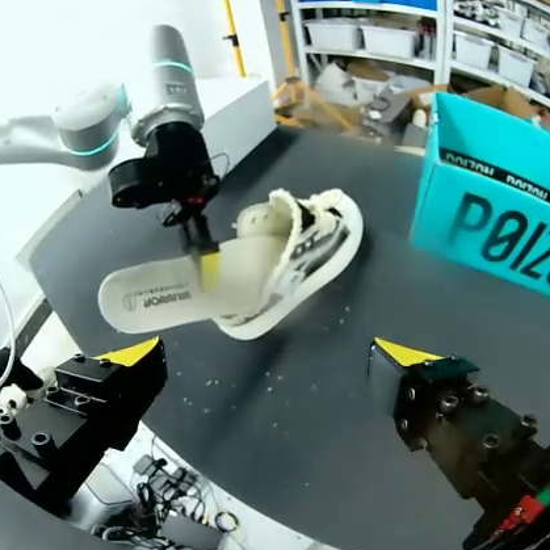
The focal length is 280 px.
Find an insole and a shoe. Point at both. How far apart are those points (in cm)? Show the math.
Insole: at (155, 296), depth ~ 25.1 cm
Shoe: at (322, 227), depth ~ 33.5 cm
Offset across the image ~ 18.9 cm
Depth offset = 33.5 - 25.1 = 8.4 cm
Total distance = sqrt(offset across the image**2 + depth offset**2) = sqrt(18.9**2 + 8.4**2) = 20.7 cm
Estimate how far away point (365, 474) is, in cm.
21.1
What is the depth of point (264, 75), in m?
2.10
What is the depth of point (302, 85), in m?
2.13
